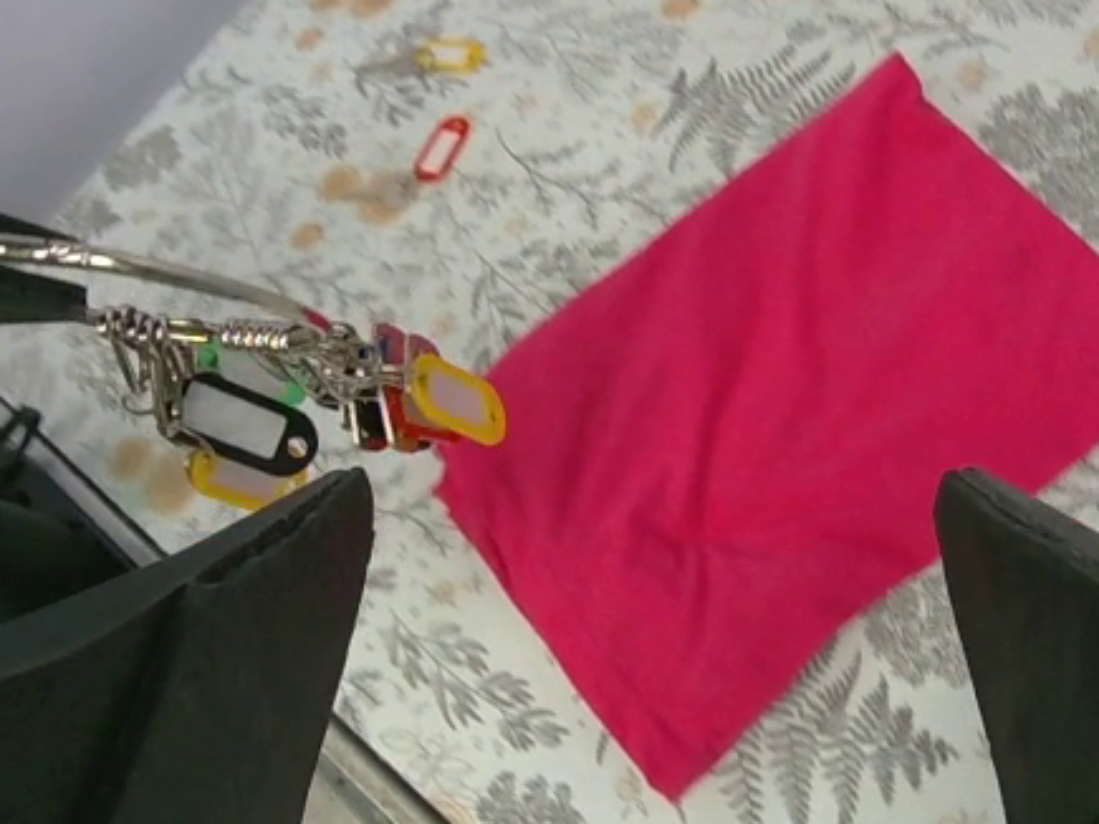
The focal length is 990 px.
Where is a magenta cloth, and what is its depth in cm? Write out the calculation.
Pixel: (744, 413)
Opposite edges: (533, 623), (1040, 202)
Size in the image = √((1040 − 533)² + (623 − 202)²) = 659 px
Physical size ≈ 29.2 cm
Depth = focal length × physical size / size in the image = 990 × 29.2 / 659 = 43.9 cm
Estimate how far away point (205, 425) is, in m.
0.267
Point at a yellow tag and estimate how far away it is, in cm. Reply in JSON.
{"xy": [453, 395], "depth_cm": 31.3}
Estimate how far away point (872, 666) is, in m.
0.395
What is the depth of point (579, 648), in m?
0.419
